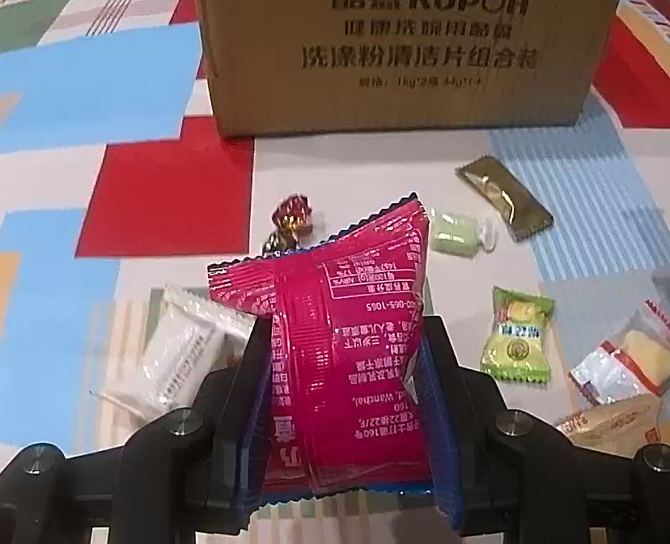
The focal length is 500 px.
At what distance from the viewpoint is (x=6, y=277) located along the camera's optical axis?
0.23 m

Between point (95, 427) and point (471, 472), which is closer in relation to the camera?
point (471, 472)

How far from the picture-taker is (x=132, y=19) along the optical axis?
378 millimetres

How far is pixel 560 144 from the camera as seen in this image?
11.30 inches

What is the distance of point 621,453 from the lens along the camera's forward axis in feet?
0.48

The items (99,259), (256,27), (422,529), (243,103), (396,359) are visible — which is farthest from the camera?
(243,103)

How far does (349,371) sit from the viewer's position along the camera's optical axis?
0.320 feet

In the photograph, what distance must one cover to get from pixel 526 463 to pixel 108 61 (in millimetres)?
392

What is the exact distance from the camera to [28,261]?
0.24 m

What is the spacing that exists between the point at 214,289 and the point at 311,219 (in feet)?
0.46

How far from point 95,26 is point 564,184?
0.41 meters

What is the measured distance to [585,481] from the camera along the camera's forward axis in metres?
0.07

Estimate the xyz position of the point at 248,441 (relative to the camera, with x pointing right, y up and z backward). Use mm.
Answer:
(-14, -28, -79)

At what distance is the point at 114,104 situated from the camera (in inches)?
12.10

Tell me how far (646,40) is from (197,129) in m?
0.41

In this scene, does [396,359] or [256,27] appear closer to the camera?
[396,359]

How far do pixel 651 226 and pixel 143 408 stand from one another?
28.0 centimetres

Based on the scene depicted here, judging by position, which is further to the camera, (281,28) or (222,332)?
(281,28)

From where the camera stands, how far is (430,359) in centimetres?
9.8

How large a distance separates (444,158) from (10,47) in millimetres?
411

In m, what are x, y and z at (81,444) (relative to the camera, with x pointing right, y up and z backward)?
(-0.109, -0.078, -0.188)

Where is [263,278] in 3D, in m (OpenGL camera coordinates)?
(-0.016, -0.002, -0.112)

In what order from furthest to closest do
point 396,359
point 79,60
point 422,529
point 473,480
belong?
1. point 79,60
2. point 422,529
3. point 396,359
4. point 473,480
